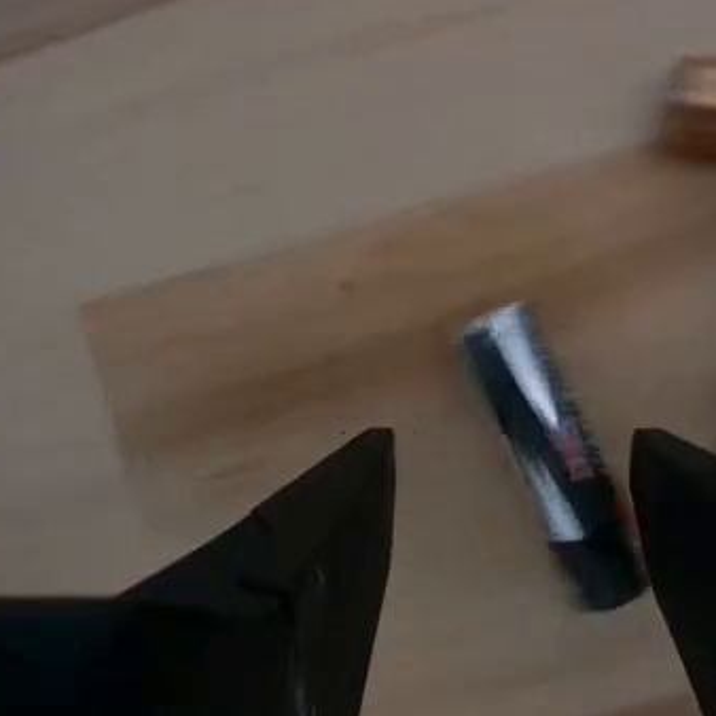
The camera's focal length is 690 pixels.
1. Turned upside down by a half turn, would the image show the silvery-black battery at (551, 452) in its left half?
yes
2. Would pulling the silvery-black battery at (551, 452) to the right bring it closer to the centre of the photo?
no
